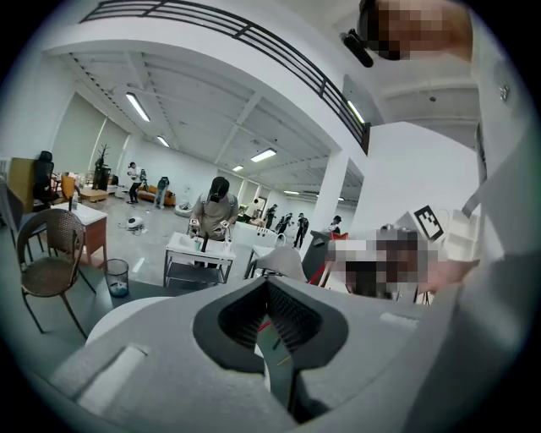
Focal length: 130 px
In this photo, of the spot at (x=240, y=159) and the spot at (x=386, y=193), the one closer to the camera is the spot at (x=386, y=193).
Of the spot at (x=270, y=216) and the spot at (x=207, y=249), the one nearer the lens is the spot at (x=207, y=249).
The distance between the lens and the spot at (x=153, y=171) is 382 centimeters.
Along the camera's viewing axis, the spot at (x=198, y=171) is 462 centimeters out.
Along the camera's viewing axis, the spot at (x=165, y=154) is 390 centimeters out.
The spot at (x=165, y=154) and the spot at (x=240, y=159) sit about 305 centimeters from each other.
